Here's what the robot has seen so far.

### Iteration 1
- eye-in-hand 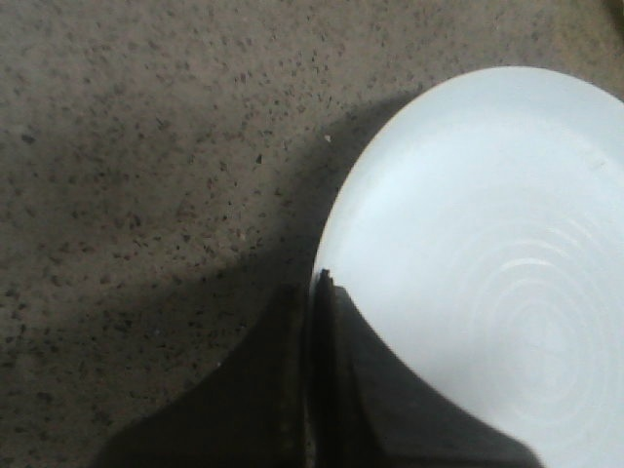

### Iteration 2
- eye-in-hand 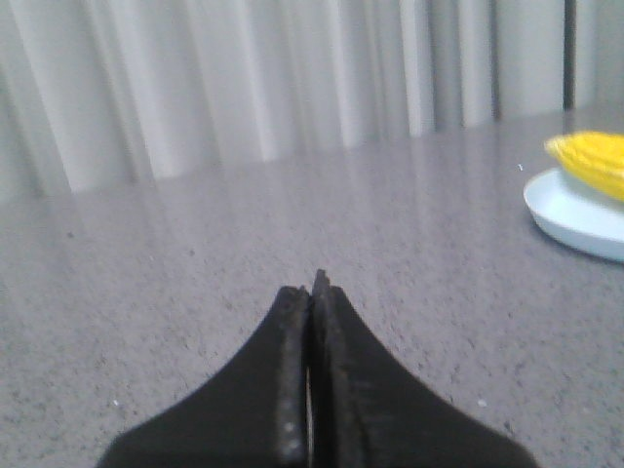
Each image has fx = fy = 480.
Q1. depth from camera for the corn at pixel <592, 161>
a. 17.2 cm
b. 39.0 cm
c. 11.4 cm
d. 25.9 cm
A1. b.

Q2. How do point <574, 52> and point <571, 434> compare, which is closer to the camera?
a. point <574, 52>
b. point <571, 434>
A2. b.

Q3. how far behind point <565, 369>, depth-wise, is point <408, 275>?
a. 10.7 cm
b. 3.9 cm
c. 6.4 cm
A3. a.

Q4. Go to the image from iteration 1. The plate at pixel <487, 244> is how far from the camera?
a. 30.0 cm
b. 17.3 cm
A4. b.

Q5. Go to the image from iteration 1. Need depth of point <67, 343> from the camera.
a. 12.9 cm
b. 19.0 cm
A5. a.

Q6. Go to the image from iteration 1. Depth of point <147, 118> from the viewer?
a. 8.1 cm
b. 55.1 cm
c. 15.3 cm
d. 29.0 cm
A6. c.

